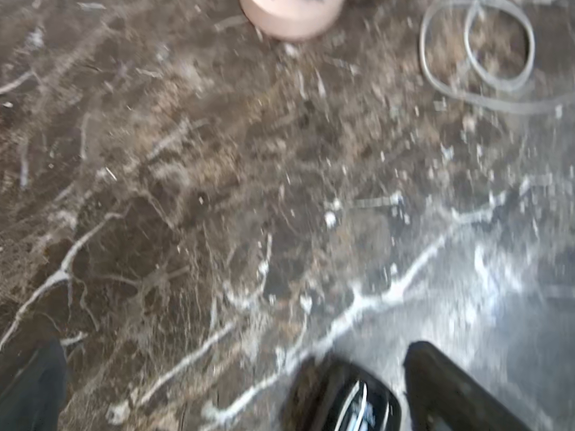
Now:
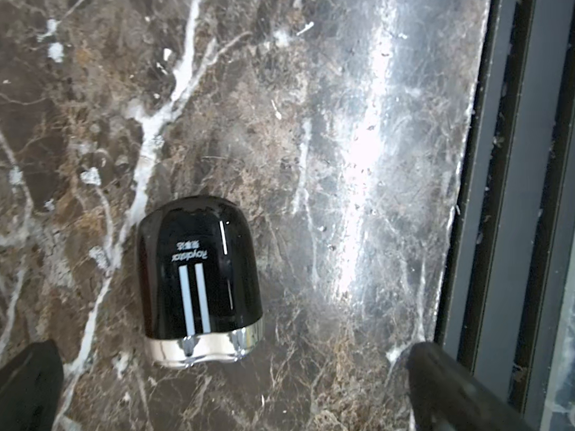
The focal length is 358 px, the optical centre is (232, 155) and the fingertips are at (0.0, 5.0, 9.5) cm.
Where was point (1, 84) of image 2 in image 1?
[289, 211]
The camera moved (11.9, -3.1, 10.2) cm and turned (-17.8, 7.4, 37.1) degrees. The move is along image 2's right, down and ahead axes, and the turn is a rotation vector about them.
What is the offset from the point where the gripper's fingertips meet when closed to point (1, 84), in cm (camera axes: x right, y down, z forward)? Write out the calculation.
In image 1: (289, 211)
Lens distortion: small
Corrected for the turn = (289, 211) rotated by (17.8, -7.4, -37.1) degrees = (232, 75)
Shift in x = 232 - 1 = 231 px
Pixels from centre = 232 - 232 = 0 px
Depth = (focal length × move right - pixels from centre × move ahead) / shift = (358 × 11.9 - 0 × 10.2) / 231 = (4260.2 - 0) / 231 = 4260.2 / 231 = 18.4 cm
Right of the camera ≈ -11.9 cm
Down from the camera ≈ -3.5 cm
From the fingertips = (right, down, depth) - fingertips = (-11.9, -3.5, 18.4) - (0.0, 5.0, 9.5) = (-11.9, -8.5, 8.9) cm
Would the fingertips close on that exact spot? no
